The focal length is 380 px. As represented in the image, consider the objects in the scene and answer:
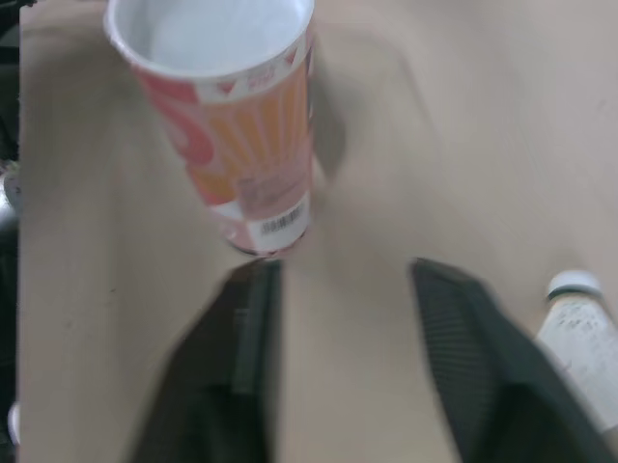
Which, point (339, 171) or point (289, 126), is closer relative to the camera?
point (289, 126)

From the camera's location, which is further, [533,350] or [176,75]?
[176,75]

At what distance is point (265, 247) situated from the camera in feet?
0.747

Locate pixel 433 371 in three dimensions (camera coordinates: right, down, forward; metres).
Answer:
(0.028, 0.031, 0.085)

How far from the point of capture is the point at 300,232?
0.235 metres

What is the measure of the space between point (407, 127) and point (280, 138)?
154 mm

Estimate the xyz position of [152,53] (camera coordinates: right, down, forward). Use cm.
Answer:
(-5.4, -6.1, 12.8)

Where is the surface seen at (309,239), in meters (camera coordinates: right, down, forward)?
(-0.001, 0.005, 0.242)

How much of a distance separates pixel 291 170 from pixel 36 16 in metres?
0.332

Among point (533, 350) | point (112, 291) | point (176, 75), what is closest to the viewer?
point (533, 350)

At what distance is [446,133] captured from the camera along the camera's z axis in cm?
27.3

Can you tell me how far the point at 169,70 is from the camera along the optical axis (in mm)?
117

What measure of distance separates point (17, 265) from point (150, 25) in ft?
0.659

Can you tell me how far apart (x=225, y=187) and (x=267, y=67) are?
2.66 inches

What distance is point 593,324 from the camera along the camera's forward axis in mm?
192

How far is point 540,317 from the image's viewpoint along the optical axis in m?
0.218

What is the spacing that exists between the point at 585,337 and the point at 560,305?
0.74 inches

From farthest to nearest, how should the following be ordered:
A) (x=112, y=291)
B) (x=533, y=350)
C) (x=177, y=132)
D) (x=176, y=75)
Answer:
(x=112, y=291) > (x=177, y=132) > (x=176, y=75) > (x=533, y=350)

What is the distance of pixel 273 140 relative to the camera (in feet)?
0.496

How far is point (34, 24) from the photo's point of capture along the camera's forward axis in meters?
0.334

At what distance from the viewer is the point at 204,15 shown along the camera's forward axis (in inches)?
5.20

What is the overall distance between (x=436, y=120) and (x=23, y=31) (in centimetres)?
36.2

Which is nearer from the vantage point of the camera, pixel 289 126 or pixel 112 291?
pixel 289 126
